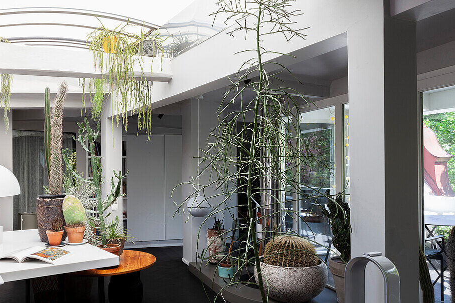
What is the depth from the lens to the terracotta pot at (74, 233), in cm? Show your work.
Edge pixels: (65, 229), (85, 229)
Actual size across the line of sight: about 17.6 cm
Size in the image = 85 - 65 = 20 px
Focal length: about 380 px
Depth = focal length * actual size / size in the image = 380 * 17.6 / 20 = 334.4 cm
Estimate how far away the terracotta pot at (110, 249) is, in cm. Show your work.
Edge pixels: (97, 246), (118, 255)
Actual size across the line of sight: about 21.0 cm
Size in the image = sqrt((118 - 97)^2 + (255 - 246)^2) = 23 px
Depth = focal length * actual size / size in the image = 380 * 21.0 / 23 = 347.0 cm
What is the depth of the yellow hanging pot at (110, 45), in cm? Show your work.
Edge pixels: (109, 36), (109, 53)
Actual size across the line of sight: about 16.4 cm
Size in the image = 53 - 36 = 17 px
Depth = focal length * actual size / size in the image = 380 * 16.4 / 17 = 366.6 cm
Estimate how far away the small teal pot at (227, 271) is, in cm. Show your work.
Edge pixels: (218, 271), (234, 271)
Actual size across the line of sight: about 20.9 cm
Size in the image = 234 - 218 = 16 px
Depth = focal length * actual size / size in the image = 380 * 20.9 / 16 = 496.4 cm
